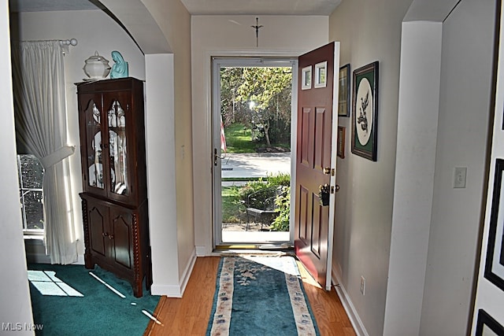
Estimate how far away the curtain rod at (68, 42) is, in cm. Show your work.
Edges: (60, 43), (77, 41)
Physical size ≈ 16.4 cm
Size in the image = sqrt((77 - 60)^2 + (43 - 41)^2) = 17 px
Focal length ≈ 390 px
Depth = focal length * physical size / size in the image = 390 * 16.4 / 17 = 376.2 cm
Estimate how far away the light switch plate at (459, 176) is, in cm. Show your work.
Edges: (460, 167), (459, 188)
Physical size ≈ 11.6 cm
Size in the image = sqrt((460 - 459)^2 + (188 - 167)^2) = 21 px
Depth = focal length * physical size / size in the image = 390 * 11.6 / 21 = 215.4 cm
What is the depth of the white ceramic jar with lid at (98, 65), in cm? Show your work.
Edges: (96, 51), (96, 79)
Physical size ≈ 25.4 cm
Size in the image = 79 - 51 = 28 px
Depth = focal length * physical size / size in the image = 390 * 25.4 / 28 = 353.8 cm
